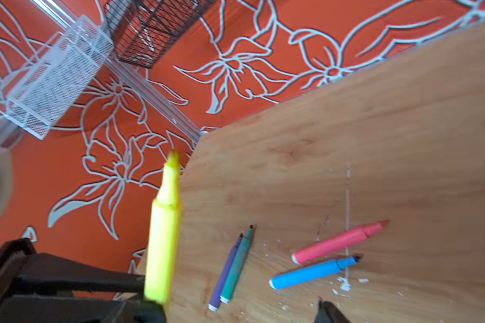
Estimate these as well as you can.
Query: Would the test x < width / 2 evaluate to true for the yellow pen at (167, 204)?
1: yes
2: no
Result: 1
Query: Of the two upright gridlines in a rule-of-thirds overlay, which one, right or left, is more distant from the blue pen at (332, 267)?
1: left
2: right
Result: 1
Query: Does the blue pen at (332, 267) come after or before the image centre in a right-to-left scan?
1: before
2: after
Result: 1
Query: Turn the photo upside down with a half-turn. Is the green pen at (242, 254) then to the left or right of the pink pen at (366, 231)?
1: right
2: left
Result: 1
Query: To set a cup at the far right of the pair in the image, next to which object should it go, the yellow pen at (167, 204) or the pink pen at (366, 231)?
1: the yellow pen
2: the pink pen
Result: 2
